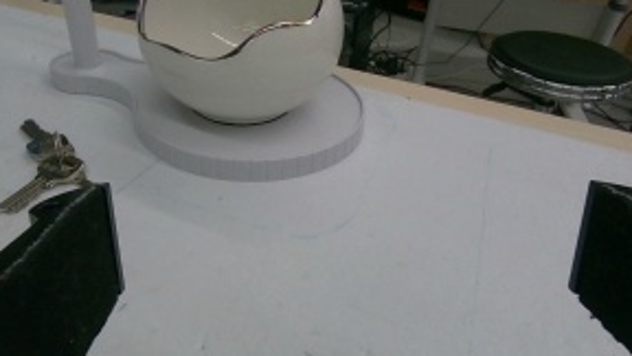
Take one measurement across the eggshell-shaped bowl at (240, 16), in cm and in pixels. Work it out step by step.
Physical size ≈ 12.4 cm
Edges: (139, 41), (343, 28)
Size in the image = √((343 − 139)² + (41 − 28)²) = 204 px
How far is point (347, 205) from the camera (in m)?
0.281
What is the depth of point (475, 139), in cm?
35.5
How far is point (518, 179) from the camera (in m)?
0.317
